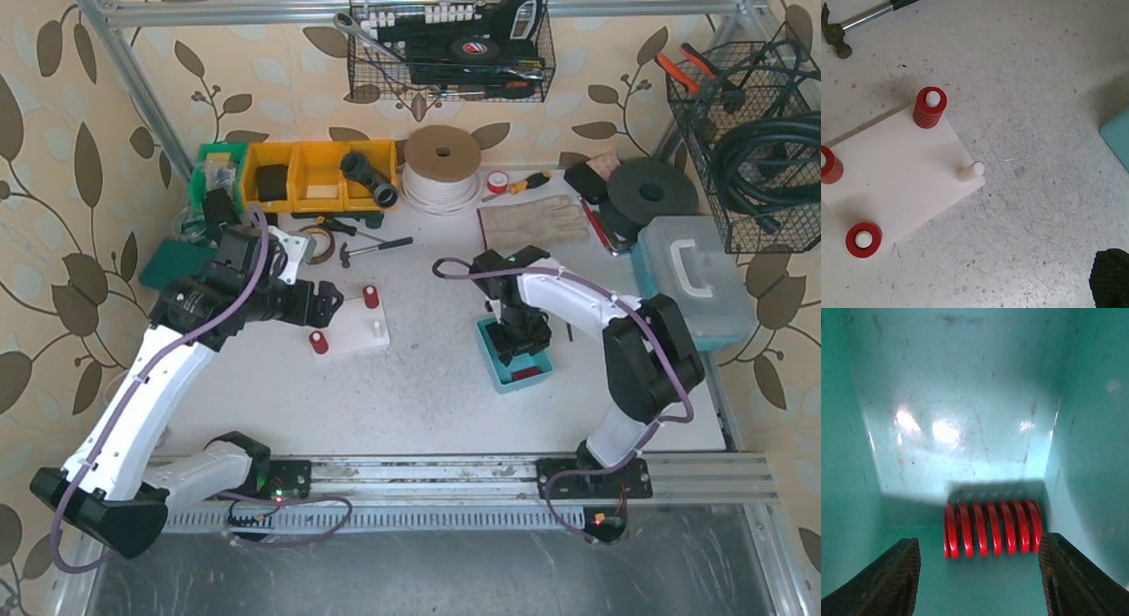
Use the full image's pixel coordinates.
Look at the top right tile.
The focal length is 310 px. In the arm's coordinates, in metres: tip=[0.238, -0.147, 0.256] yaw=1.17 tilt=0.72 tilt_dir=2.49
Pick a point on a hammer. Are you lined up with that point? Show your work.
Hammer: at (882, 8)
Where the gripper would land, going straight down: (909, 245)
Gap right in the image ~ -0.043 m
Gap up in the image ~ 0.278 m
Image right, in the arm's axes = (cos(yaw), sin(yaw)) = (cos(1.17), sin(1.17)) = (0.390, 0.921)
Image up, in the arm's axes = (-sin(yaw), cos(yaw)) = (-0.921, 0.390)
Move = gap right * image right + gap up * image up = -0.043 * (0.390, 0.921) + 0.278 * (-0.921, 0.390) = (-0.273, 0.069) m
New position = tip + move = (0.238, -0.147) + (-0.273, 0.069) = (-0.035, -0.078) m
Length of the move = sqrt((-0.273)**2 + 0.069**2) = 0.282 m
Lined up (within 0.02 m)? 0.282 >= 0.02, so no
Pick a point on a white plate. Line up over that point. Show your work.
White plate: at (900, 173)
Where the gripper would land, going straight down: (909, 245)
Gap right in the image ~ -0.012 m
Gap up in the image ~ 0.075 m
Image right, in the arm's axes = (cos(yaw), sin(yaw)) = (cos(1.17), sin(1.17)) = (0.390, 0.921)
Image up, in the arm's axes = (-sin(yaw), cos(yaw)) = (-0.921, 0.390)
Move = gap right * image right + gap up * image up = -0.012 * (0.390, 0.921) + 0.075 * (-0.921, 0.390) = (-0.074, 0.018) m
New position = tip + move = (0.238, -0.147) + (-0.074, 0.018) = (0.164, -0.129) m
Length of the move = sqrt((-0.074)**2 + 0.018**2) = 0.076 m
Lined up already (within 0.02 m)? 0.076 >= 0.02, so no
